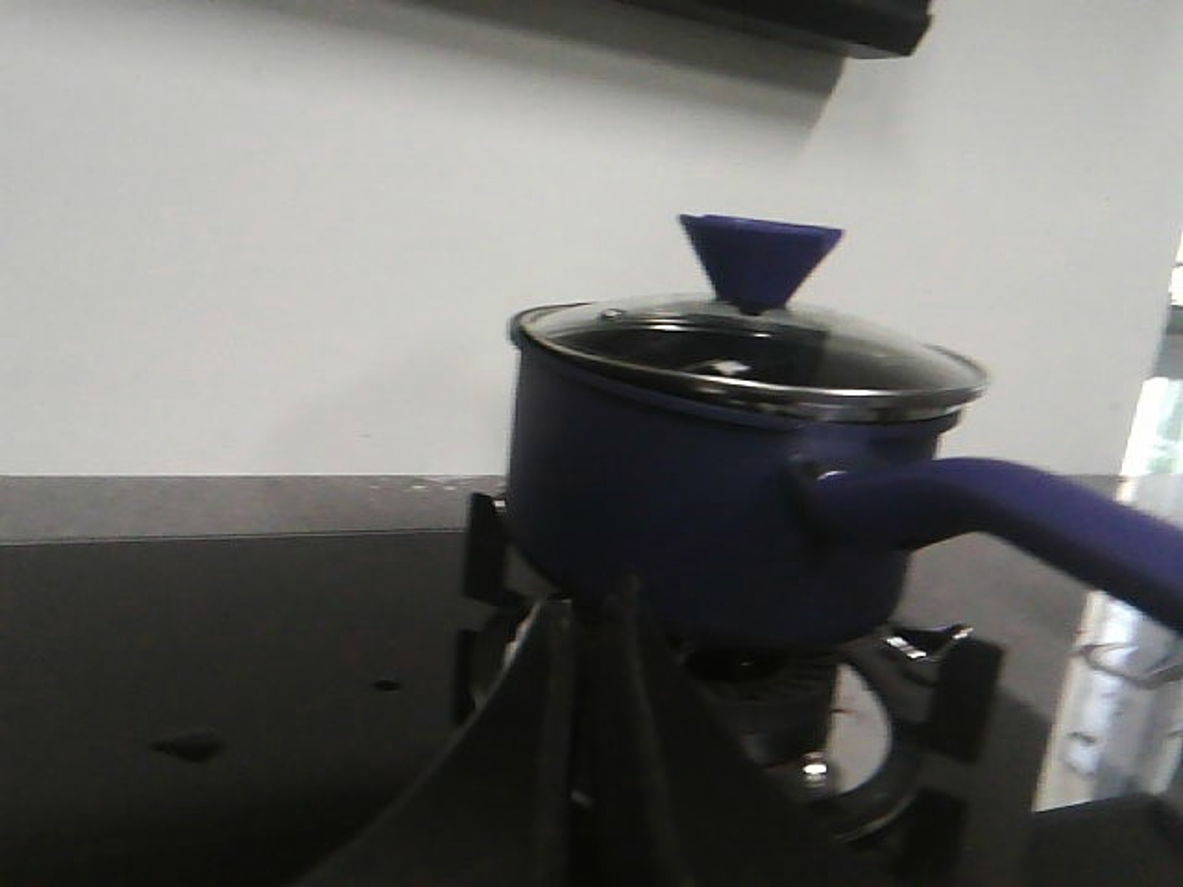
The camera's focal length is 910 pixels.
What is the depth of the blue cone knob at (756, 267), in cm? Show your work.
Real size ~ 3.4 cm
Endpoints: (751, 313), (762, 220)
Size in the image = sqrt((762 - 751)**2 + (313 - 220)**2) = 94 px
Distance from the camera = focal length * real size / size in the image = 910 * 3.4 / 94 = 32.9 cm
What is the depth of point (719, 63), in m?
0.574
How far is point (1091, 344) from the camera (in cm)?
79.8
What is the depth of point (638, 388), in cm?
28.5
